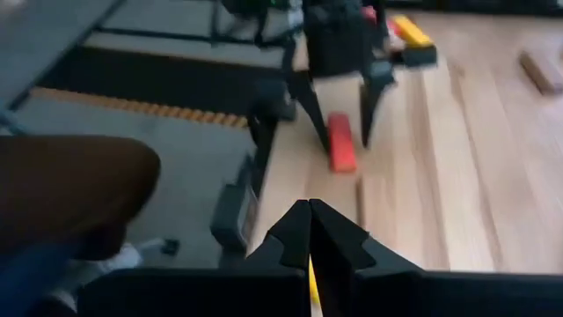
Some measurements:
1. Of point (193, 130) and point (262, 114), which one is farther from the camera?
point (193, 130)
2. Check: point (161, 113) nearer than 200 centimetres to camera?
yes
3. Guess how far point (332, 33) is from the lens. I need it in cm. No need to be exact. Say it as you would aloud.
twenty-five centimetres
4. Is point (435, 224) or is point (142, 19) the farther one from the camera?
point (142, 19)
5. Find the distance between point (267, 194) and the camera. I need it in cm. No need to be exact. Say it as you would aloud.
thirty centimetres
